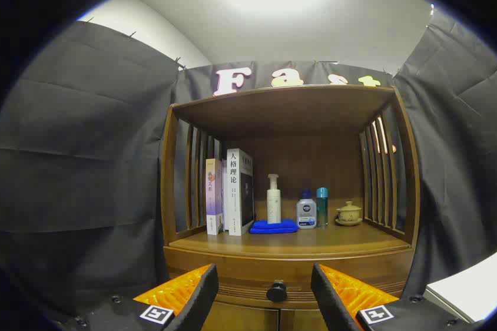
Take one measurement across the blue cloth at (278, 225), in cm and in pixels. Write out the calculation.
Actual size ≈ 12.8 cm
Edge pixels: (251, 227), (296, 225)
Size in pixels = √((296 - 251)² + (227 - 225)²) = 45 px
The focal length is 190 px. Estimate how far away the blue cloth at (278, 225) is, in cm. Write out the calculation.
Distance = focal length · actual size / size in pixels = 190 · 12.8 / 45 = 54.0 cm
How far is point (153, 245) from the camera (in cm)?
80.3
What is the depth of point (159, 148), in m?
0.97
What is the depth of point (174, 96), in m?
1.10
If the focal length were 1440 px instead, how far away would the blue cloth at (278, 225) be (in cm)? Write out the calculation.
Distance = focal length · actual size / size in pixels = 1440 · 12.8 / 45 = 409.6 cm
